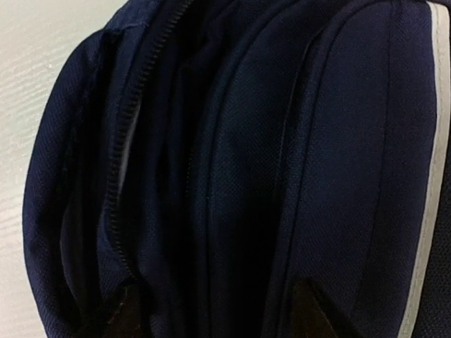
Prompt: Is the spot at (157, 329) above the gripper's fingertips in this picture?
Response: no

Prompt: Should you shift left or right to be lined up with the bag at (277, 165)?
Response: right

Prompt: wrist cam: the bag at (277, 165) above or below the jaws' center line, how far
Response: up: 3 centimeters

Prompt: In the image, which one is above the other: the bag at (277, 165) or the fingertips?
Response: the bag at (277, 165)

